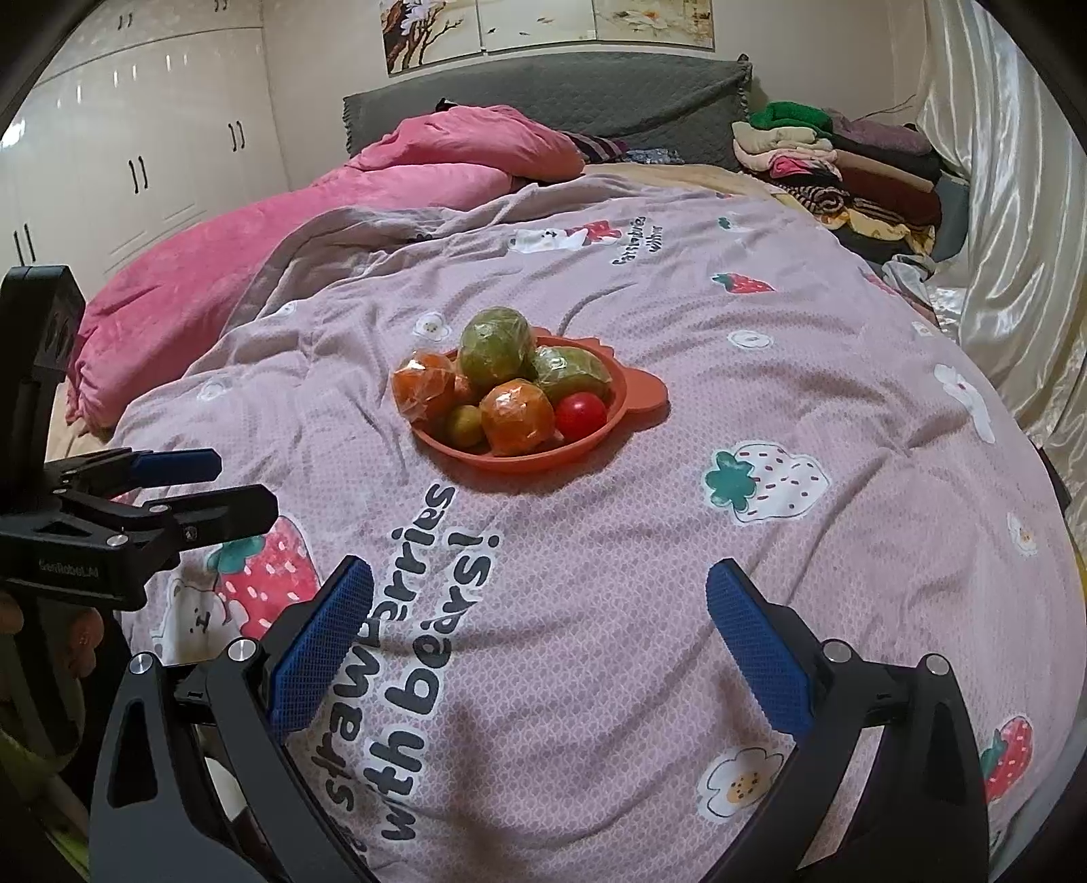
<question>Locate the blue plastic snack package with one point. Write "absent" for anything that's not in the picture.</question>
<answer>absent</answer>
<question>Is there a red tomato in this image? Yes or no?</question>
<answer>yes</answer>
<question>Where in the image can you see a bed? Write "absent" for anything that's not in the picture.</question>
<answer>(850, 327)</answer>
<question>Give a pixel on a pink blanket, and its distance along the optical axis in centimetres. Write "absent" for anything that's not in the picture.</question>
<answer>(215, 269), 38 centimeters</answer>
